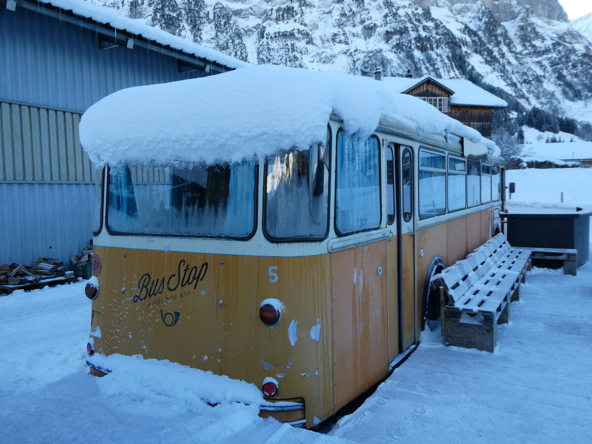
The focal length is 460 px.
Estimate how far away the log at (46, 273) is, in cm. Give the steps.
Edge pixels: (35, 272), (54, 274)
Real size ≈ 36.3 cm
Size in pixels = √((54 − 35)² + (274 − 272)²) = 19 px
Depth = focal length × real size / size in pixels = 460 × 36.3 / 19 = 878.8 cm
